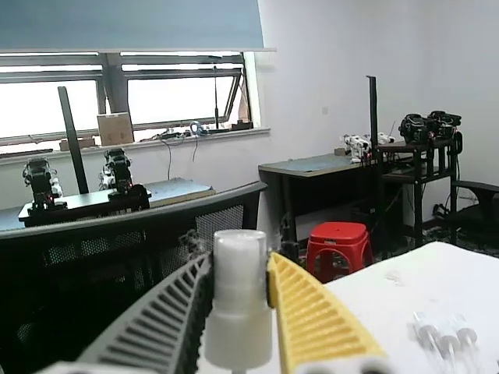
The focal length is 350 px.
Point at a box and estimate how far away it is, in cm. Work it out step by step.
Location: (115, 126)
Opposite edges: (99, 131), (131, 126)
Size in the image = √((131 − 99)² + (131 − 126)²) = 32 px
Real size ≈ 15.8 cm
Depth = focal length × real size / size in the image = 350 × 15.8 / 32 = 172.8 cm
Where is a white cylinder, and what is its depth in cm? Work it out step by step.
Location: (238, 343)
Opposite edges: (213, 300), (266, 300)
Size in the image = 266 − 213 = 53 px
Real size ≈ 1.8 cm
Depth = focal length × real size / size in the image = 350 × 1.8 / 53 = 11.9 cm
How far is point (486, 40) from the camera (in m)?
2.12
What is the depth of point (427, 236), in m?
2.21
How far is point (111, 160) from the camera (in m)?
1.07
